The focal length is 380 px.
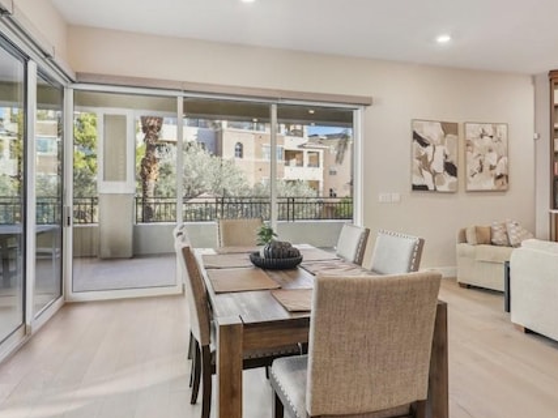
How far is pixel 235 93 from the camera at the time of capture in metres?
4.33

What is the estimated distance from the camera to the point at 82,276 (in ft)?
14.1

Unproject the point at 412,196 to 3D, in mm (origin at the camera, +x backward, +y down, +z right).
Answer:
(-5096, -176, 1793)

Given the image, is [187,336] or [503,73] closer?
[187,336]

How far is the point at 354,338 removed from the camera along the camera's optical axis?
1.31 meters

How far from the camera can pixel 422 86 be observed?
5080 mm

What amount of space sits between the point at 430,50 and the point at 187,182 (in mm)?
3333

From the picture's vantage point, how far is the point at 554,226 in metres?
5.34

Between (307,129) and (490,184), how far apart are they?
273cm

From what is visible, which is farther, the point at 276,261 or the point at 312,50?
the point at 312,50

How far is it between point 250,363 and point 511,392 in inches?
64.5

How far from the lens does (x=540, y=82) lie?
5374 millimetres

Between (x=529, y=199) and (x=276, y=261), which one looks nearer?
(x=276, y=261)

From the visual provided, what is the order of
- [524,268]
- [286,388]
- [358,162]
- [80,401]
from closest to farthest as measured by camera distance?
[286,388]
[80,401]
[524,268]
[358,162]

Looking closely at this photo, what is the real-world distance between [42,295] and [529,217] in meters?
6.23

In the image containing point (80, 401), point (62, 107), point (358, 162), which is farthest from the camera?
point (358, 162)

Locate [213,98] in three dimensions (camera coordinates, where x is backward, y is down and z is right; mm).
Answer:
(-4392, -1298, -765)

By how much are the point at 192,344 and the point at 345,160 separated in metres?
3.38

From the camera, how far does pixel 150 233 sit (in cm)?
459

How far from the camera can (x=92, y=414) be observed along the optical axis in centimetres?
213

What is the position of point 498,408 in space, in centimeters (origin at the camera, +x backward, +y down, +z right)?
(-218, 112, 124)

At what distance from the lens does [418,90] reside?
16.6 ft

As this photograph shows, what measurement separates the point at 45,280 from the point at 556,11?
5.45 meters
